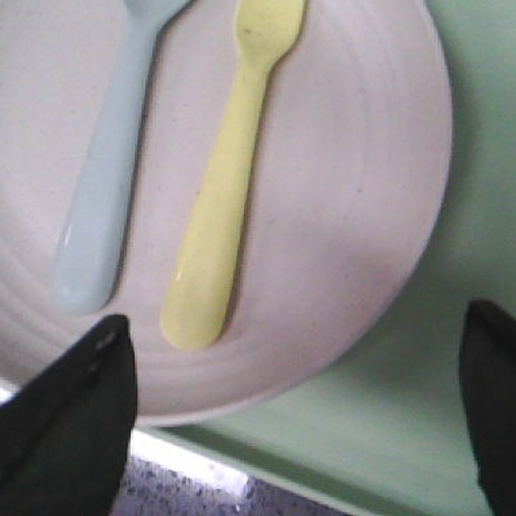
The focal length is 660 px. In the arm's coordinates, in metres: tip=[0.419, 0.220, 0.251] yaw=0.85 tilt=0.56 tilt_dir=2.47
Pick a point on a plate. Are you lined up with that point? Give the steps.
Plate: pixel (340, 179)
Spot straight below the gripper: (319, 338)
Gap right in the image ≈ 0.009 m
Gap up in the image ≈ 0.057 m
Image right, in the arm's axes = (cos(yaw), sin(yaw)) = (cos(0.85), sin(0.85)) = (0.660, 0.751)
Image up, in the arm's axes = (-sin(yaw), cos(yaw)) = (-0.751, 0.660)
Move = gap right · image right + gap up · image up = 0.009 · (0.660, 0.751) + 0.057 · (-0.751, 0.660) = (-0.037, 0.044) m
Goal = tip + move = (0.419, 0.220) + (-0.037, 0.044) = (0.382, 0.264) m
Length of the move = √((-0.037)² + 0.044²) = 0.057 m
Lined up (within 0.02 m)? 0.057 ≥ 0.02, so no
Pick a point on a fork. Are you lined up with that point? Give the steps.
Fork: pixel (239, 158)
Spot straight below the gripper: (319, 338)
Gap right in the image ≈ -0.028 m
Gap up in the image ≈ 0.065 m
Image right, in the arm's axes = (cos(yaw), sin(yaw)) = (cos(0.85), sin(0.85)) = (0.660, 0.751)
Image up, in the arm's axes = (-sin(yaw), cos(yaw)) = (-0.751, 0.660)
Move = gap right · image right + gap up · image up = -0.028 · (0.660, 0.751) + 0.065 · (-0.751, 0.660) = (-0.067, 0.022) m
Goal = tip + move = (0.419, 0.220) + (-0.067, 0.022) = (0.352, 0.242) m
Length of the move = √((-0.067)² + 0.022²) = 0.071 m
Lined up (within 0.02 m)? 0.071 ≥ 0.02, so no
